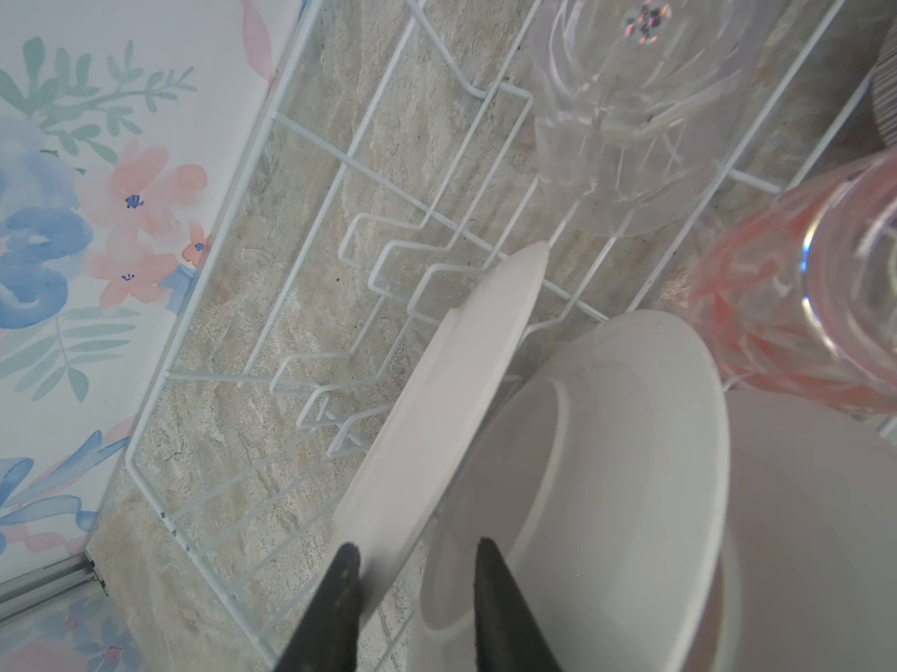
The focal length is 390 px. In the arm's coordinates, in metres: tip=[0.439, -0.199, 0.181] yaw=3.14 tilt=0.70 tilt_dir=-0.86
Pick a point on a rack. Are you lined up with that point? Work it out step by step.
Rack: pixel (316, 419)
Spot straight below the gripper: (406, 566)
Gap right in the image ≈ -0.168 m
Gap up in the image ≈ 0.002 m
Image right, in the arm's axes = (cos(yaw), sin(yaw)) = (cos(3.14), sin(3.14)) = (-1.000, 0.002)
Image up, in the arm's axes = (-sin(yaw), cos(yaw)) = (-0.002, -1.000)
Move = gap right × image right + gap up × image up = -0.168 × (-1.000, 0.002) + 0.002 × (-0.002, -1.000) = (0.168, -0.002) m
Goal = tip + move = (0.439, -0.199) + (0.168, -0.002) = (0.607, -0.201) m
Distance to move = √(0.168² + (-0.002)²) = 0.168 m
Lined up (within 0.02 m)? 0.168 ≥ 0.02, so no
